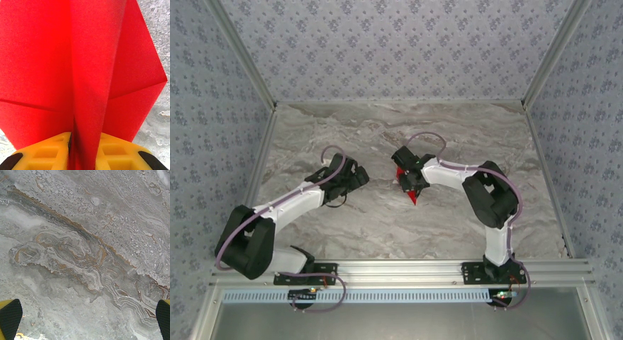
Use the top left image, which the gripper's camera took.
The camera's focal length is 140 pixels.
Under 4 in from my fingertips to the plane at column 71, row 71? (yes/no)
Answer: yes
